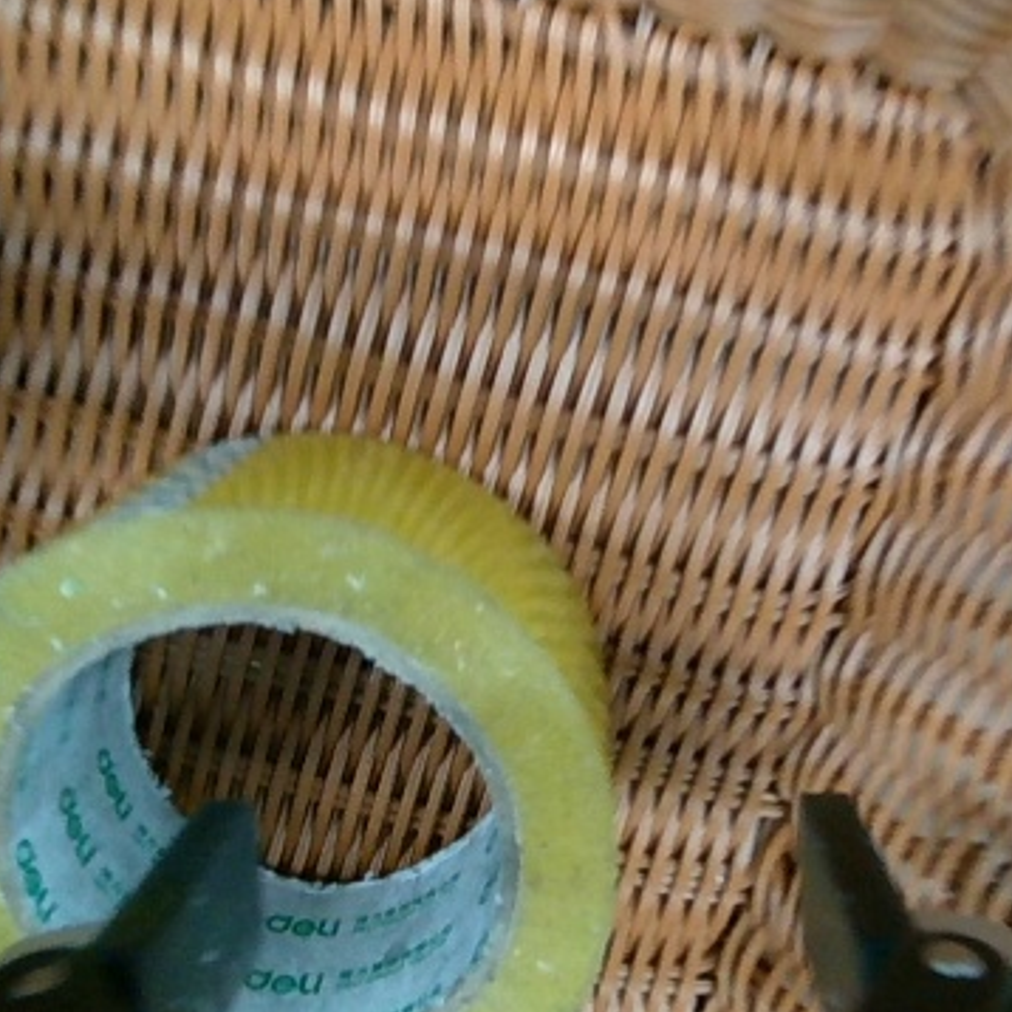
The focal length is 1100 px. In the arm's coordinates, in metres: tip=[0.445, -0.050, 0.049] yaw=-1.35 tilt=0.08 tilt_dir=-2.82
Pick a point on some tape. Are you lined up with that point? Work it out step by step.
Tape: at (419, 982)
Spot straight below the gripper: (528, 832)
Error right in the image ≈ -0.020 m
Error up in the image ≈ -0.033 m
Image right, in the arm's axes = (cos(yaw), sin(yaw)) = (cos(-1.35), sin(-1.35)) = (0.219, -0.976)
Image up, in the arm's axes = (-sin(yaw), cos(yaw)) = (0.976, 0.219)
Move = error right * image right + error up * image up = -0.020 * (0.219, -0.976) + (-0.033) * (0.976, 0.219) = (-0.037, 0.012) m
Goal = tip + move = (0.445, -0.050) + (-0.037, 0.012) = (0.408, -0.038) m
Length of the move = sqrt((-0.037)^2 + 0.012^2) = 0.039 m
Lined up (within 0.02 m)? 0.039 >= 0.02, so no
